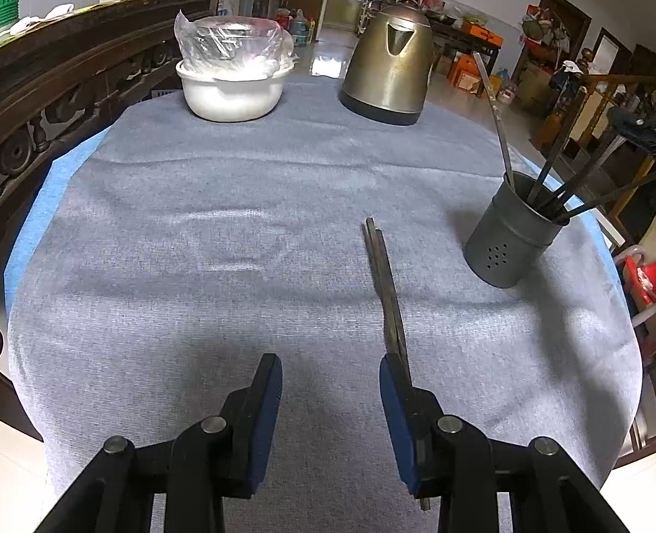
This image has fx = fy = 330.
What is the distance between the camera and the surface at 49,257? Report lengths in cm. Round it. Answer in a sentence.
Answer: Judging by eye, the surface at 49,257 is 23 cm from the camera.
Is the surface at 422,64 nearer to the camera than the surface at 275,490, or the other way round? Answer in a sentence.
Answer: In the depth comparison of the surface at 275,490 and the surface at 422,64, the closer one is the surface at 275,490.
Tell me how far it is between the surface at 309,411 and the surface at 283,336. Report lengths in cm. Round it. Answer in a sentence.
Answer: The estimated distance from the surface at 283,336 to the surface at 309,411 is 6 cm.
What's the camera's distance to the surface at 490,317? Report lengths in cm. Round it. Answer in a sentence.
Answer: In this image, the depth of the surface at 490,317 is roughly 28 cm.
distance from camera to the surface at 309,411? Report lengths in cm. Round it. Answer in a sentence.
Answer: From where the picture was taken, the surface at 309,411 is about 20 cm away.
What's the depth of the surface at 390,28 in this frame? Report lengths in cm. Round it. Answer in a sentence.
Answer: From the lens, the surface at 390,28 is about 42 cm away.
